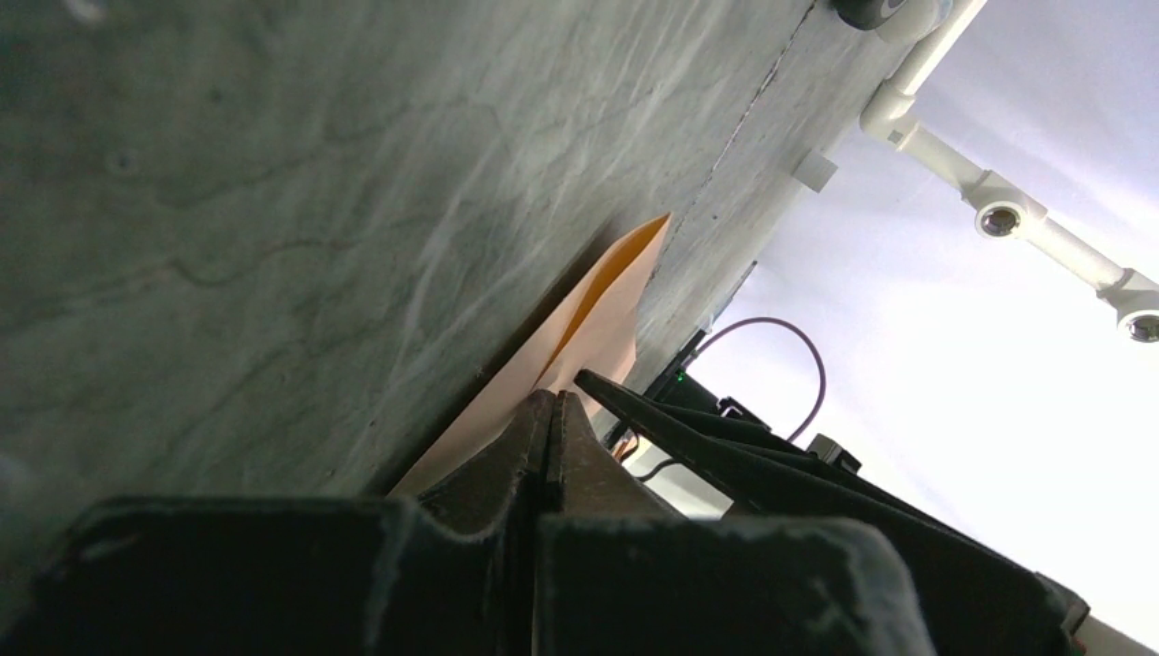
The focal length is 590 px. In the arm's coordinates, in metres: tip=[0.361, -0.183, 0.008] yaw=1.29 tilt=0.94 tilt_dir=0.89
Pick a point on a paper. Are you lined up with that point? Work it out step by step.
Paper: pixel (589, 324)
Spot straight below the gripper: (553, 400)
Error right in the image ≈ 0.017 m
Error up in the image ≈ 0.018 m
Image right, in the arm's axes = (cos(yaw), sin(yaw)) = (cos(1.29), sin(1.29)) = (0.277, 0.961)
Image up, in the arm's axes = (-sin(yaw), cos(yaw)) = (-0.961, 0.277)
Move = error right × image right + error up × image up = 0.017 × (0.277, 0.961) + 0.018 × (-0.961, 0.277) = (-0.013, 0.021) m
Goal = tip + move = (0.361, -0.183) + (-0.013, 0.021) = (0.348, -0.162) m
Length of the move = √((-0.013)² + 0.021²) = 0.025 m
Lined up (within 0.02 m)? 0.025 ≥ 0.02, so no
